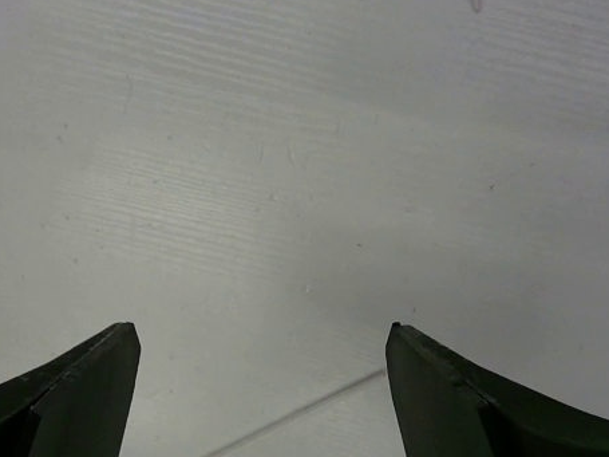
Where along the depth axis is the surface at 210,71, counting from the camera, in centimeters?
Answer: 23.4 cm
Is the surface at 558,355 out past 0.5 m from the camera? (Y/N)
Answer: N
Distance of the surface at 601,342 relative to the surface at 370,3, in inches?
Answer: 7.3 in
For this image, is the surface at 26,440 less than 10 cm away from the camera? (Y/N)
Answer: Y
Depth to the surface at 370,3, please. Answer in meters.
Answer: 0.215 m
